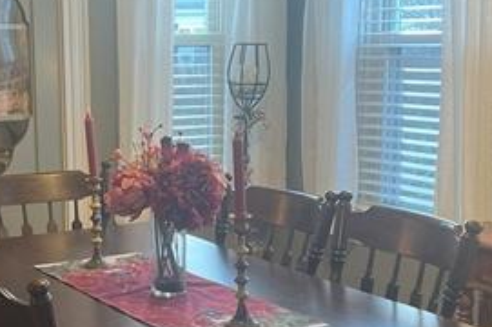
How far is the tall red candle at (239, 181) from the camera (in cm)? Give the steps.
Opposite edges: (239, 130), (241, 221)
True size ≈ 19.7 cm
Apparent size = √((241 − 239)² + (221 − 130)²) = 91 px
Focal length ≈ 1010 px
Distance from the camera = focal length × true size / apparent size = 1010 × 19.7 / 91 = 218.6 cm
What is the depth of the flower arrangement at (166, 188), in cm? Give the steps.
Opposite edges: (109, 169), (226, 194)
True size ≈ 28.6 cm
Apparent size = √((226 − 109)² + (194 − 169)²) = 120 px
Distance from the camera = focal length × true size / apparent size = 1010 × 28.6 / 120 = 240.7 cm
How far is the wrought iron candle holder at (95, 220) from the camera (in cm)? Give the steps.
Opposite edges: (99, 177), (94, 267)
True size ≈ 27.0 cm
Apparent size = √((99 − 94)² + (267 − 177)²) = 90 px
Distance from the camera = focal length × true size / apparent size = 1010 × 27.0 / 90 = 303.0 cm
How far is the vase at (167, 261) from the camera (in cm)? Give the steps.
Opposite edges: (168, 219), (167, 297)
True size ≈ 20.1 cm
Apparent size = √((168 − 167)² + (297 − 219)²) = 78 px
Distance from the camera = focal length × true size / apparent size = 1010 × 20.1 / 78 = 260.3 cm
